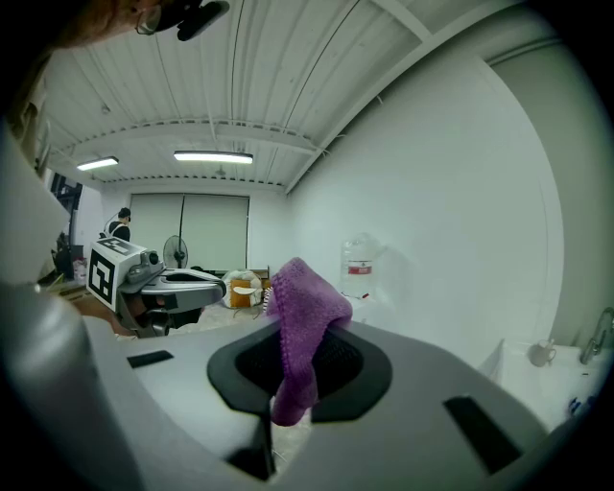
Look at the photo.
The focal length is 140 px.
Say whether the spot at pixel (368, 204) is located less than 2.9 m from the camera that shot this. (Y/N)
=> Y.
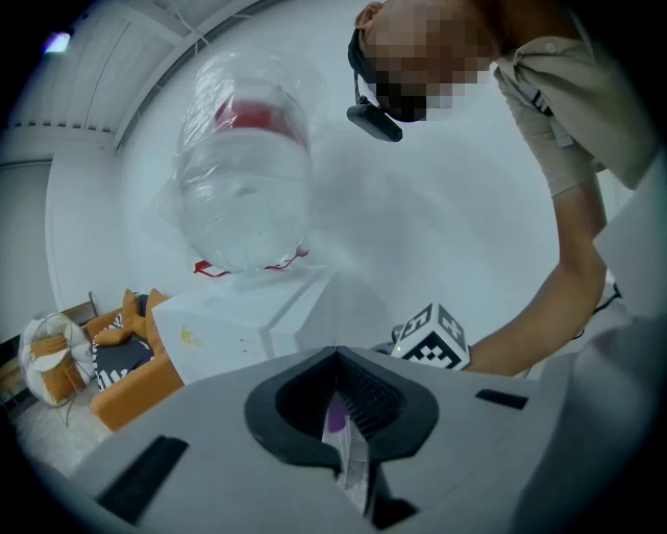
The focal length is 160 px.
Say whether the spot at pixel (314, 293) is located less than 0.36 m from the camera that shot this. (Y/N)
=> Y.
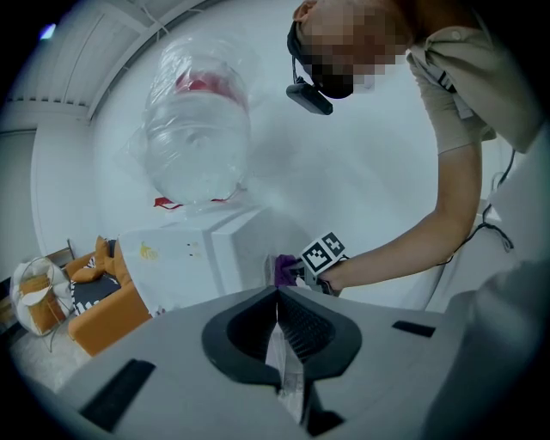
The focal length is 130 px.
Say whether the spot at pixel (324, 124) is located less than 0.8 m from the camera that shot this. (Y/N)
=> Y.
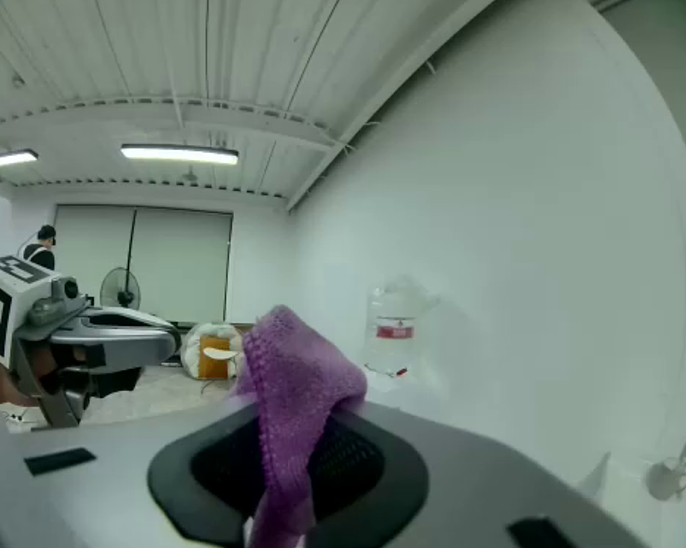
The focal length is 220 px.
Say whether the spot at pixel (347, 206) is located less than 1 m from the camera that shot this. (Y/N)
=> N.
